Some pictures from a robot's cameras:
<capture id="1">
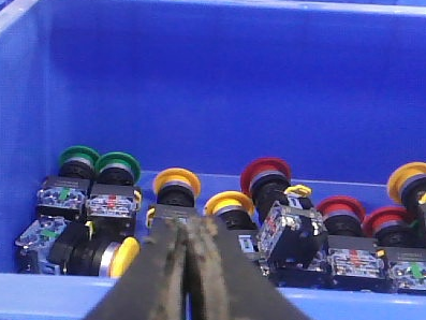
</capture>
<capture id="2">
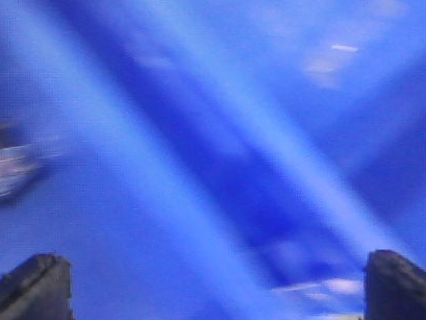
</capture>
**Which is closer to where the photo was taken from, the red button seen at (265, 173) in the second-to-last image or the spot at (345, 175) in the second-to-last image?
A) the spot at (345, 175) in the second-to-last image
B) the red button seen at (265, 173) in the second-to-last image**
B)

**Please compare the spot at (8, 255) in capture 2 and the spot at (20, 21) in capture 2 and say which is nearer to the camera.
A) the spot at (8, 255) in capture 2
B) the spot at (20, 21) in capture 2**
B)

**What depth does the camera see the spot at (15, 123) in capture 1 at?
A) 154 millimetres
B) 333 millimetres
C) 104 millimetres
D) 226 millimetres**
B)

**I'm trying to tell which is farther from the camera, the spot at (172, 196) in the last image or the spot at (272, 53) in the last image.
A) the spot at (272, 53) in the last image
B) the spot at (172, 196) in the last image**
A)

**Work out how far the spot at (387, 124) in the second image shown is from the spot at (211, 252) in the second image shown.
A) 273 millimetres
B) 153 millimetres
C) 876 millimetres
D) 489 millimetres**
A)

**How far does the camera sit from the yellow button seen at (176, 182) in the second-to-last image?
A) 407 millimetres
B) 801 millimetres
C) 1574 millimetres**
A)

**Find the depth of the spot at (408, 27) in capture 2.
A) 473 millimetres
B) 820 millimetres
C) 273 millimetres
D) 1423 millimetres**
A)

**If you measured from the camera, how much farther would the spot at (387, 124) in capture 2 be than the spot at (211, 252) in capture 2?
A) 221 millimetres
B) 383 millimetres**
A)

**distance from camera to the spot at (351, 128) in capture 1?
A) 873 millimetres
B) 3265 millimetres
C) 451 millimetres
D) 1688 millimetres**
C)

